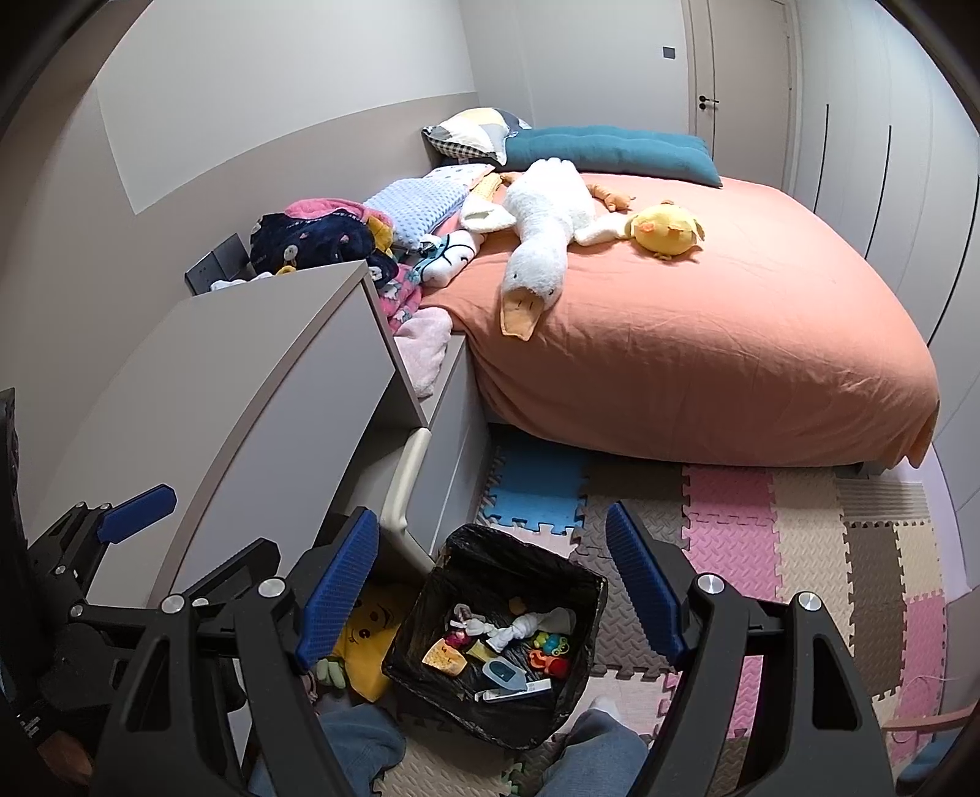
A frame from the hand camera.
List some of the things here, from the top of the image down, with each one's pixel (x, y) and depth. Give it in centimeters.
- patterned pillow: [479, 132], 147.2 cm
- teal long pillow: [602, 149], 143.0 cm
- white goose plush toy: [546, 206], 89.9 cm
- patterned pillow: [416, 206], 91.2 cm
- yellow chick plush toy: [667, 230], 84.5 cm
- navy blue clothing: [277, 240], 63.2 cm
- bed with orange sheet: [772, 342], 67.2 cm
- black storage bin: [481, 568], 76.1 cm
- colorful toy: [557, 645], 70.9 cm
- colorful toy: [554, 666], 67.2 cm

